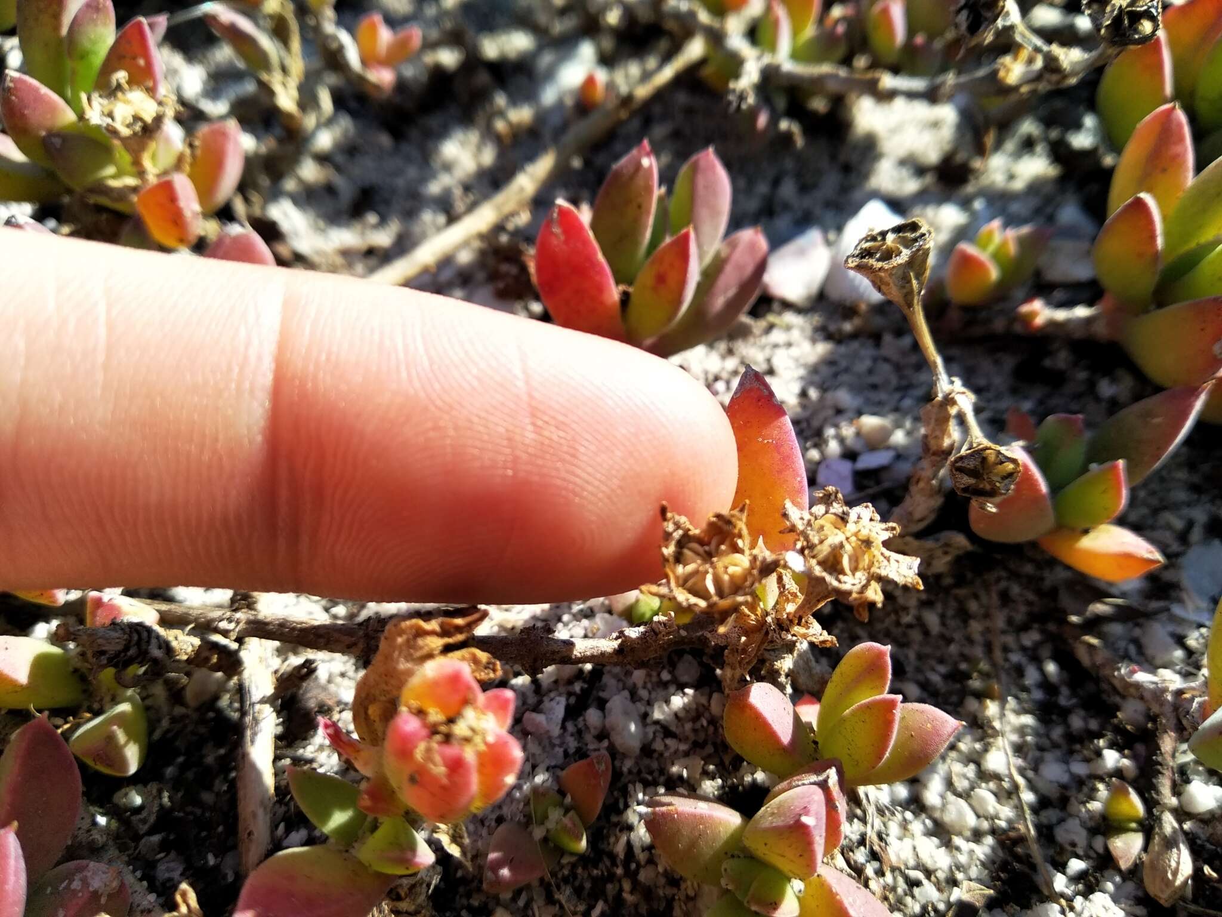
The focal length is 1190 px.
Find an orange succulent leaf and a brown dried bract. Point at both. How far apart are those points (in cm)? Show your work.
Orange succulent leaf: pixel (765, 460), depth ≈ 6.7 cm
Brown dried bract: pixel (407, 660), depth ≈ 5.7 cm
Offset in the image plane ≈ 2.1 cm
Depth offset = 6.7 - 5.7 = 1.0 cm
Straight-line distance = √(offset in the image plane² + depth offset²) = √(2.1² + 1.0²) = 2.3 cm
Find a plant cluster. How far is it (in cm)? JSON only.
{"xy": [650, 258], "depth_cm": 7.6}
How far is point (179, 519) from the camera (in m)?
0.06
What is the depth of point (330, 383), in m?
0.06
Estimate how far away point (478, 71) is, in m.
0.10
